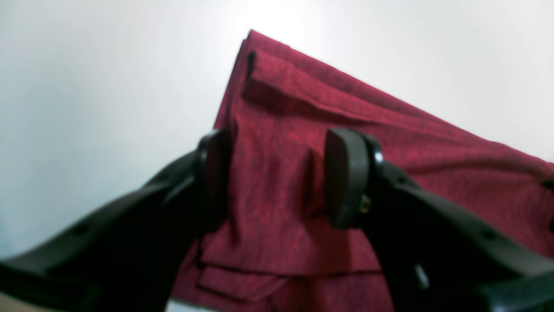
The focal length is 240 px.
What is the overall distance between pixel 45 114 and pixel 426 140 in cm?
18.7

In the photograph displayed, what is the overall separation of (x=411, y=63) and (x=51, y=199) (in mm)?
201

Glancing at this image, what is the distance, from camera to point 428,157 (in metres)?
0.133

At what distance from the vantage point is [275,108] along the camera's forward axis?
0.374ft

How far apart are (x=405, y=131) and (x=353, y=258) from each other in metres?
0.074

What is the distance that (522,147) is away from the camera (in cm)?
17.0

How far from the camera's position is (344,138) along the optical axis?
8.8 cm

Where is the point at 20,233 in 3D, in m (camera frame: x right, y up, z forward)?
(-0.108, -0.031, 0.095)

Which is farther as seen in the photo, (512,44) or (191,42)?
(512,44)

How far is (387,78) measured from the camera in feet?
0.464

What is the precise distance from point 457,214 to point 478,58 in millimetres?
160

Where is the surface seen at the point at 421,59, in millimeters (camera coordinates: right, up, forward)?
(89, 63, 149)

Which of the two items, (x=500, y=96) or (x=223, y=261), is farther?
(x=500, y=96)

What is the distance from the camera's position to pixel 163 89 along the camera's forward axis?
110mm

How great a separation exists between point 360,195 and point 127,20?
0.416 ft

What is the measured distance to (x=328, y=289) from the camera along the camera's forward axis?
0.380 feet

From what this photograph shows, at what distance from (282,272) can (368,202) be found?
53 mm

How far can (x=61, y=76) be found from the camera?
0.100 metres

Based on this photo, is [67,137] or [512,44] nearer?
[67,137]

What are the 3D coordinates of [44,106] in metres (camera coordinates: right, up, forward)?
(-0.100, 0.022, 0.098)

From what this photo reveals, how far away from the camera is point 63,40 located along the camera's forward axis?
10.0 cm
